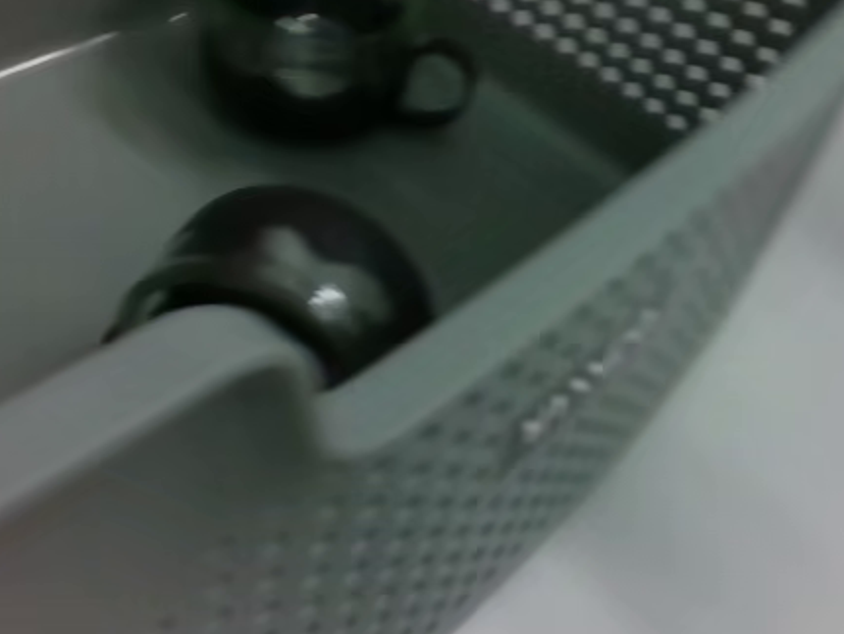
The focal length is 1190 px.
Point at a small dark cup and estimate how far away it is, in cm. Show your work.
Pixel: (316, 52)
Opposite edges: (202, 42), (420, 14)
Apparent span = √((420 - 202)² + (42 - 14)²) = 220 px
True span ≈ 7.7 cm
Depth = focal length · true span / apparent span = 1190 · 7.7 / 220 = 41.6 cm
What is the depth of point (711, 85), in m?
0.404
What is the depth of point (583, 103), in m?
0.440
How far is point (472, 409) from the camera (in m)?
0.198
